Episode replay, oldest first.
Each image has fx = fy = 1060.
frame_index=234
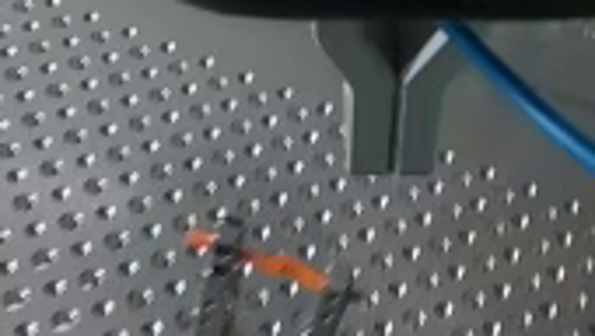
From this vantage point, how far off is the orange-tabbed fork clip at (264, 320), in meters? 0.410 m
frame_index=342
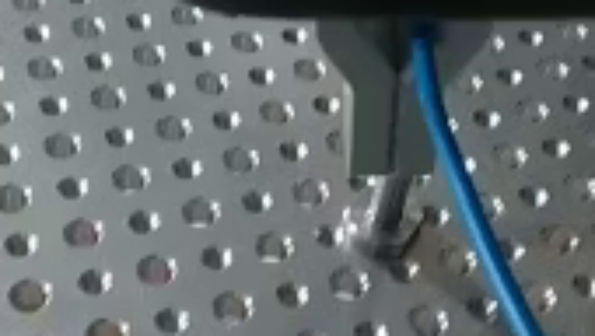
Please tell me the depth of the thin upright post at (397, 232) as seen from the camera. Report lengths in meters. 0.256 m
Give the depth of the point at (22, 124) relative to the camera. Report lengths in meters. 0.271 m
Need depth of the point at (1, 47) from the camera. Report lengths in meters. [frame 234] 0.478 m
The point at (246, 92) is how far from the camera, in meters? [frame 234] 0.487 m
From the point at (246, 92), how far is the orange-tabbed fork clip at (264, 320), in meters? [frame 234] 0.121 m
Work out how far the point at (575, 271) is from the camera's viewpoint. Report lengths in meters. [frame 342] 0.260 m
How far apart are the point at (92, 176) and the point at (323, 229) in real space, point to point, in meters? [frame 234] 0.098 m
